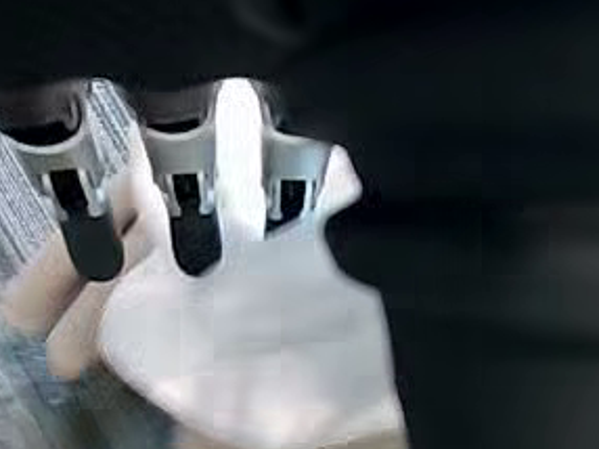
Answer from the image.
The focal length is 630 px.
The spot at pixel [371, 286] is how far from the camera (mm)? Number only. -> 73
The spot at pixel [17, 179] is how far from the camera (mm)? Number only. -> 533
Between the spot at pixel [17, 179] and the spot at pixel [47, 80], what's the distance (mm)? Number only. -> 488
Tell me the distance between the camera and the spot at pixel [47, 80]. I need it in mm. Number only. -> 91
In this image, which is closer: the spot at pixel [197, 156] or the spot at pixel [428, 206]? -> spot at pixel [428, 206]
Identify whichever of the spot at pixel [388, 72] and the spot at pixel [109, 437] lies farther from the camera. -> spot at pixel [109, 437]
